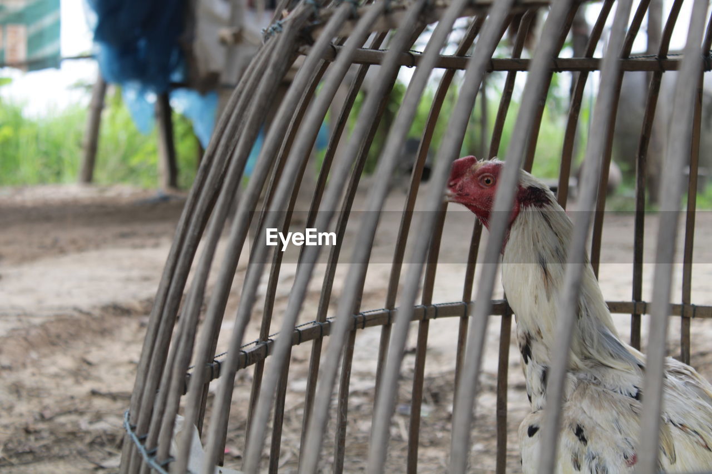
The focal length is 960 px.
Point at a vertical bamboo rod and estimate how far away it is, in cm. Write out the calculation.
Position in the image: (236, 233)
Opposite edges: (175, 468), (300, 9)
Apparent size = sqrt((300 - 175)**2 + (468 - 9)**2) = 476 px
Physical size ~ 55.5 cm
Distance = focal length * physical size / apparent size = 960 * 55.5 / 476 = 111.9 cm
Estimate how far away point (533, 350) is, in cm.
140.7
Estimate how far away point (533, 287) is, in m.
1.377
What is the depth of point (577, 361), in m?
1.364
